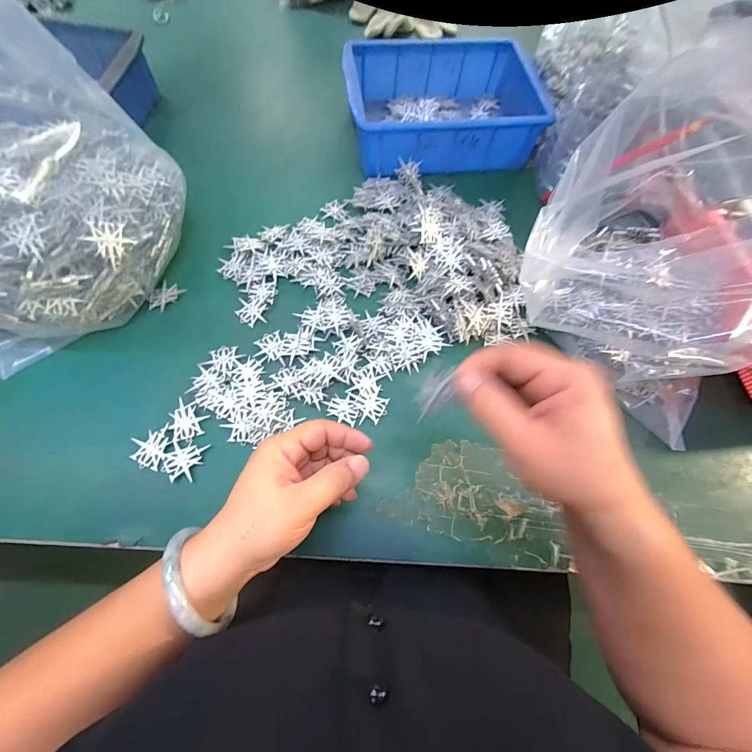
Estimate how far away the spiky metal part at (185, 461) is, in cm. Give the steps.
Opposite edges: (161, 471), (209, 445)
Physical size ≈ 4.8 cm
Size in pixels = √((209 − 161)² + (471 − 445)²) = 55 px
Focal length ≈ 360 px
Distance from the camera = focal length × physical size / size in pixels = 360 × 4.8 / 55 = 31.4 cm
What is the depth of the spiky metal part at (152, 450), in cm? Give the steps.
Opposite edges: (157, 429), (157, 471)
Physical size ≈ 3.7 cm
Size in pixels = 471 − 429 = 42 px
Distance from the camera = focal length × physical size / size in pixels = 360 × 3.7 / 42 = 31.7 cm
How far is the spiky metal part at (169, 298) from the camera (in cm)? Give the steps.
Opposite edges: (149, 310), (177, 284)
Physical size ≈ 4.0 cm
Size in pixels = √((177 − 149)² + (310 − 284)²) = 38 px
Distance from the camera = focal length × physical size / size in pixels = 360 × 4.0 / 38 = 37.9 cm
